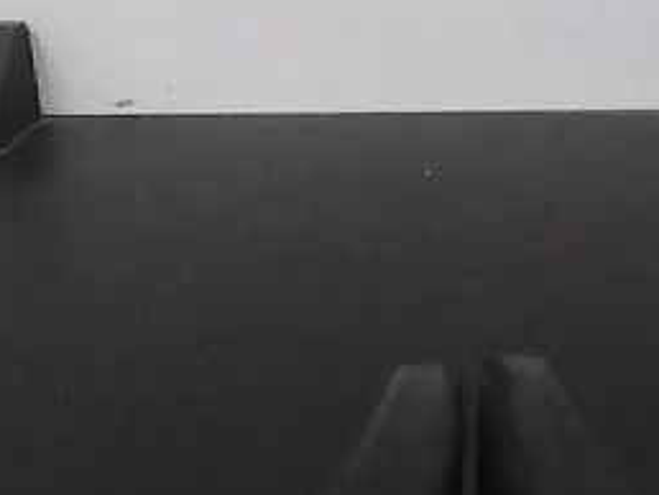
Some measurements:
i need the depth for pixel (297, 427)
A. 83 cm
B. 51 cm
B

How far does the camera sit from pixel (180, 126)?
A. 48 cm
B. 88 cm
B

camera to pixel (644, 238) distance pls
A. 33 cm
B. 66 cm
B

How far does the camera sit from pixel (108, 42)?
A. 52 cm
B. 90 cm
B

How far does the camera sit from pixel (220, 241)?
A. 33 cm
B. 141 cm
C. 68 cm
C

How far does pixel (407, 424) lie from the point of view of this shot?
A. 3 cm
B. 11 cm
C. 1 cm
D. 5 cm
B

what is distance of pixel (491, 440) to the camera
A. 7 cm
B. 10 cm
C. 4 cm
B

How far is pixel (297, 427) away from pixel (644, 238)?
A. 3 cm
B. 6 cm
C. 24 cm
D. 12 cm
C

